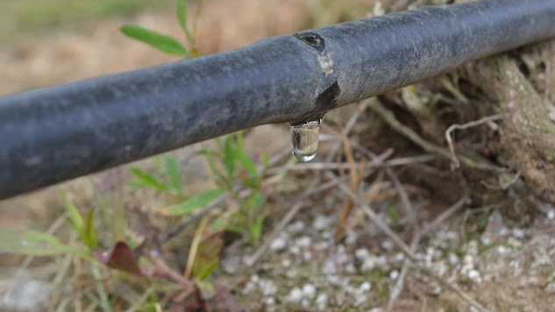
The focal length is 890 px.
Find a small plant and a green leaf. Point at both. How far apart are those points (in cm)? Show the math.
Small plant: at (167, 39), depth ≈ 40.2 cm
Green leaf: at (193, 202), depth ≈ 41.2 cm
Difference in the image plane ≈ 7.5 cm
Depth difference = 41.2 - 40.2 = 1.0 cm
Straight-line distance = √(difference in the image plane² + depth difference²) = √(7.5² + 1.0²) = 7.6 cm
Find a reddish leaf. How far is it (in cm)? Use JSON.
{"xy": [119, 258], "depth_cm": 39.0}
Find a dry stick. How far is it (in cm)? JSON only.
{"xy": [369, 165], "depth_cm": 44.8}
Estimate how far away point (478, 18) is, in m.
0.361
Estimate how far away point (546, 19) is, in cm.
39.5
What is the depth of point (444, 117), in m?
0.429
